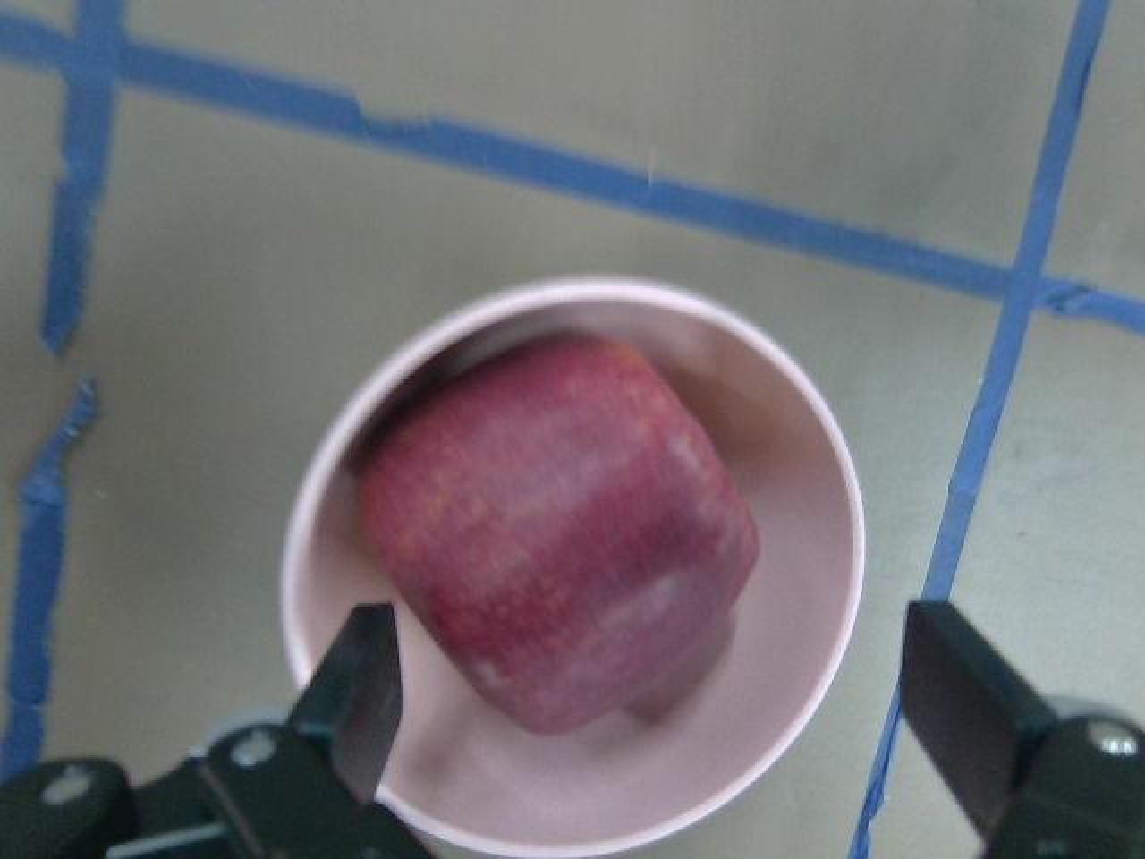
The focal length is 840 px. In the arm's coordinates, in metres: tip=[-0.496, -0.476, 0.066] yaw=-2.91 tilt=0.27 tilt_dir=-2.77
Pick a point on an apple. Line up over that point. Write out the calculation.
Apple: at (559, 519)
Where the gripper would land: (647, 629)
Error right in the picture ≈ -0.016 m
Error up in the picture ≈ 0.022 m
Picture right, in the arm's axes = (cos(yaw), sin(yaw)) = (cos(-2.91), sin(-2.91)) = (-0.973, -0.230)
Picture up, in the arm's axes = (-sin(yaw), cos(yaw)) = (0.230, -0.973)
Move = error right × picture right + error up × picture up = -0.016 × (-0.973, -0.230) + 0.022 × (0.230, -0.973) = (0.021, -0.018) m
Goal = tip + move = (-0.496, -0.476) + (0.021, -0.018) = (-0.475, -0.494) m
Length of the move = √(0.021² + (-0.018)²) = 0.028 m
Lined up already (within 0.02 m)? 0.028 ≥ 0.02, so no
